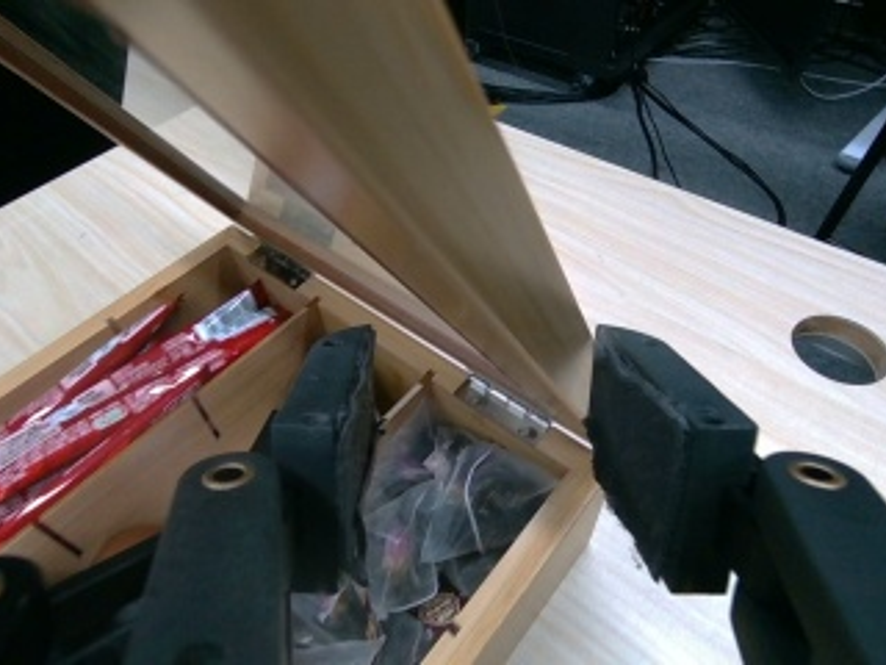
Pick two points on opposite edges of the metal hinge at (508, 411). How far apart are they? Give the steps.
True size ≈ 3.8 cm
Edges: (465, 384), (544, 434)
Apparent size = sqrt((544 - 465)^2 + (434 - 384)^2) = 93 px
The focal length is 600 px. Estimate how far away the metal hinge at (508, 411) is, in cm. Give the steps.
Depth = focal length * true size / apparent size = 600 * 3.8 / 93 = 24.5 cm
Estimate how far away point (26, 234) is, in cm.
44.9
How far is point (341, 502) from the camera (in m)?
0.07
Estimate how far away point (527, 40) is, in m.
1.69
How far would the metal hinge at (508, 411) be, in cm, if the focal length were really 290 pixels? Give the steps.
Depth = focal length * true size / apparent size = 290 * 3.8 / 93 = 11.8 cm
